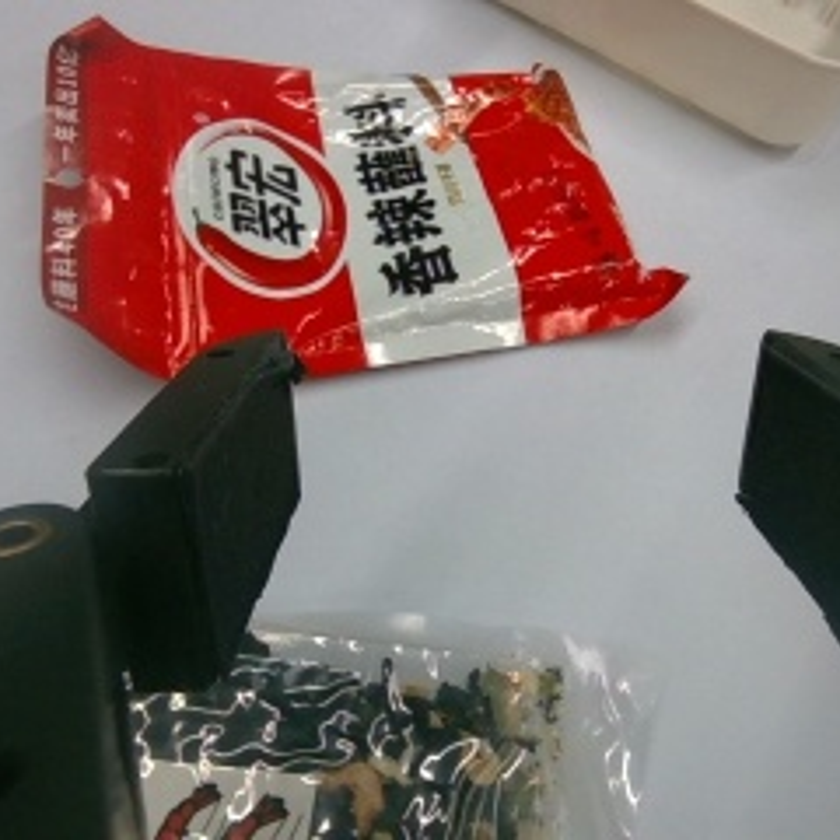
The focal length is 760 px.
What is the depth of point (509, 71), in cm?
36.0
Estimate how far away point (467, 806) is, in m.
0.184
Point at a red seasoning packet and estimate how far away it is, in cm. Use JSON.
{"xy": [376, 218], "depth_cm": 29.2}
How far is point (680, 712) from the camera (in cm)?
22.1
